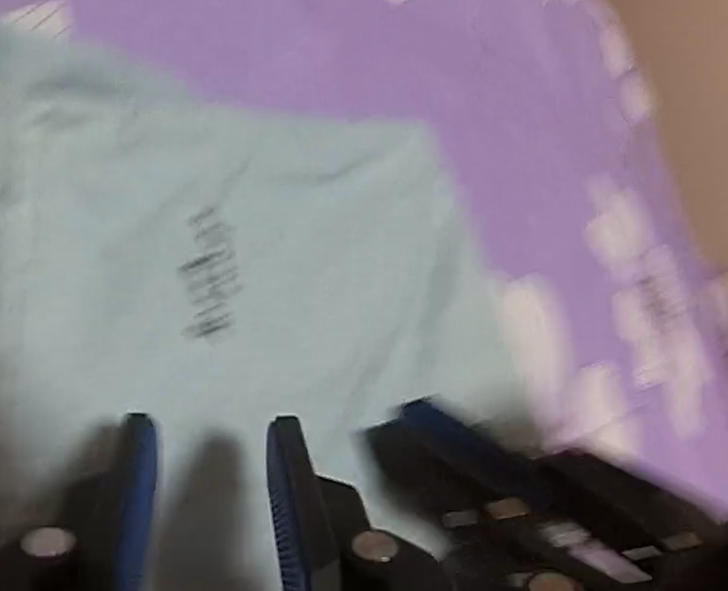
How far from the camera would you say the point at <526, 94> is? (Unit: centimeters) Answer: Depth: 49.2 centimetres.
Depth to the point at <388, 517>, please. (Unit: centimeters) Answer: That's 17.1 centimetres.
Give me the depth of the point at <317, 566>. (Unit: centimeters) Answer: About 7.9 centimetres.
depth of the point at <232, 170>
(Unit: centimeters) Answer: Roughly 18.8 centimetres.
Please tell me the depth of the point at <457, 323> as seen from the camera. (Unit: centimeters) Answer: It's roughly 23.8 centimetres from the lens.
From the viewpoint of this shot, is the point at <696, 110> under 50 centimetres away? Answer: no
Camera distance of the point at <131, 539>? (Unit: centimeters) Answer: 7.8 centimetres from the camera.
